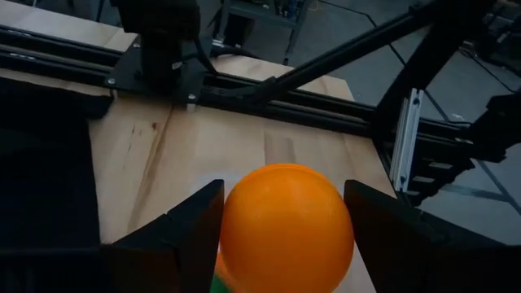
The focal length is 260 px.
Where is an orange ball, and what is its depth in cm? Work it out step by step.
Pixel: (288, 240)
Endpoints: (221, 228), (352, 228)
Apparent size = 352 - 221 = 131 px
Real size ≈ 4.6 cm
Depth = focal length × real size / apparent size = 260 × 4.6 / 131 = 9.1 cm
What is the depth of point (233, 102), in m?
0.401
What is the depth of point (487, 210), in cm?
170.9
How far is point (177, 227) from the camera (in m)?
0.066
